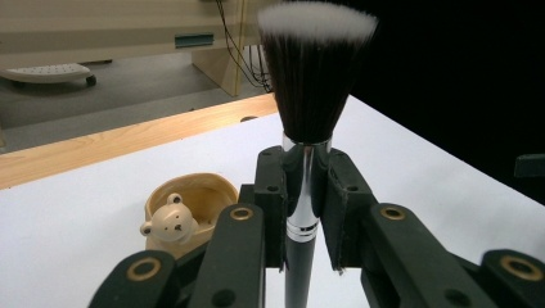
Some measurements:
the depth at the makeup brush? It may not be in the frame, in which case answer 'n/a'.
2.9 in
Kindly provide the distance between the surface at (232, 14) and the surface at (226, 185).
57.6 in
